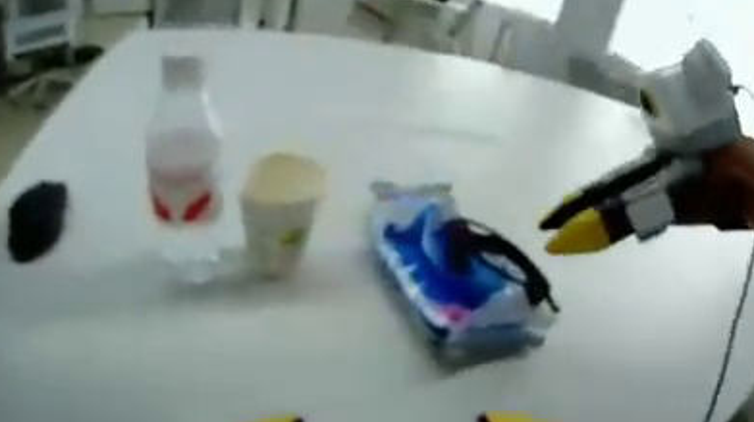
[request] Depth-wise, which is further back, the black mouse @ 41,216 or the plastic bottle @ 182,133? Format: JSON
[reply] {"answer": "black mouse"}
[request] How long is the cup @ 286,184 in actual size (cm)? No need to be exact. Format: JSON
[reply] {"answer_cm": 10}
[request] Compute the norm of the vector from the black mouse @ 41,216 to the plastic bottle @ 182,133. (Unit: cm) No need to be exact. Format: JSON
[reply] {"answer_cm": 20}
